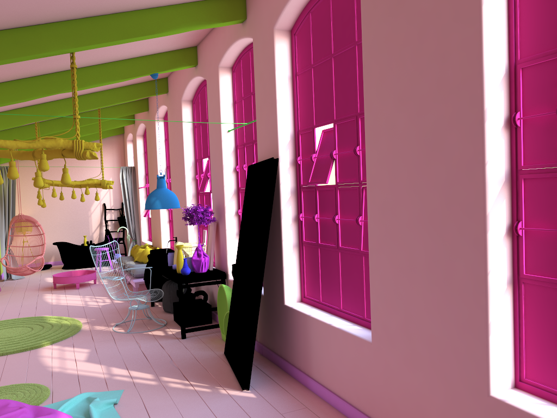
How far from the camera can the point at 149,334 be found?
6.60 meters

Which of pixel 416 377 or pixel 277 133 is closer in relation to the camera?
pixel 416 377

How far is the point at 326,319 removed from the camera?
4.35 m

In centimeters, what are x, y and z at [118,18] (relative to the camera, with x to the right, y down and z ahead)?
(-163, -199, 489)

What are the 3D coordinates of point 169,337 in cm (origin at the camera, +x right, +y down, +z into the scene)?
(-145, 163, 640)

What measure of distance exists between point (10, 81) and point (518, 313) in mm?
6417

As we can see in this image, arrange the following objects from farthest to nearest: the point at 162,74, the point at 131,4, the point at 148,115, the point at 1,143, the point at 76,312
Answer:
the point at 148,115 > the point at 162,74 > the point at 76,312 > the point at 131,4 > the point at 1,143

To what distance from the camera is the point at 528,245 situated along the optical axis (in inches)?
104

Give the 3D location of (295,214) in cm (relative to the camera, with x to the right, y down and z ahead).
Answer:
(17, 0, 504)

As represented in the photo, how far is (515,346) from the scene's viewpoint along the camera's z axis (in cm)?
273

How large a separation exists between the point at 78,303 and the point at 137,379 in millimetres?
4330

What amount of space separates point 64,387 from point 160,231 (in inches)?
231

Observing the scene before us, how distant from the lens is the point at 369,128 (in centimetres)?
352

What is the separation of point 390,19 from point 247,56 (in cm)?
317

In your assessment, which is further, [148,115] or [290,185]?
[148,115]

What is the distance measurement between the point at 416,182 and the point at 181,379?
3240 millimetres

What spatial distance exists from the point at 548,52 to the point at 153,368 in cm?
467

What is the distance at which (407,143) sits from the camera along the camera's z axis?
3158 millimetres

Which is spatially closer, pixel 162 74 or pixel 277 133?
pixel 277 133

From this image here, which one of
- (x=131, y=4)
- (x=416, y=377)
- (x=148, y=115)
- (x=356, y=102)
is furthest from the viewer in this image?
(x=148, y=115)

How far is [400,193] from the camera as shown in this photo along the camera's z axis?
3.25 m

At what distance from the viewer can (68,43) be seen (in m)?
4.70

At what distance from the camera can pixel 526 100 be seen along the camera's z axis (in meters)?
2.60
